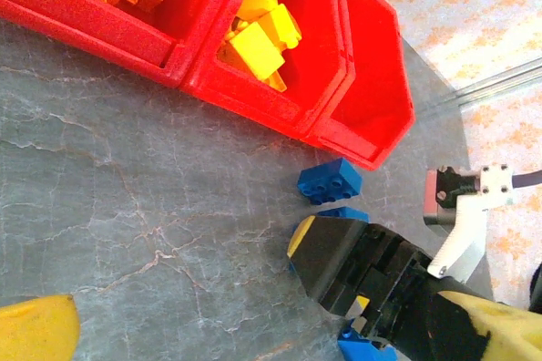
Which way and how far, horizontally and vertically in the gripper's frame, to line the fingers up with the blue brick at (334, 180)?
Right 0.071 m / down 0.062 m.
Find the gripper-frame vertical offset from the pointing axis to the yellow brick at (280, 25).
Up 0.058 m.
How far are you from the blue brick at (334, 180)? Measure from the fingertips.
Around 0.226 m.
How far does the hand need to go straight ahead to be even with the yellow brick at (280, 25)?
Around 0.244 m.
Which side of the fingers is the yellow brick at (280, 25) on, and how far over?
Right 0.022 m.
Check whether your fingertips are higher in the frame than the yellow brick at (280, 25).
No.
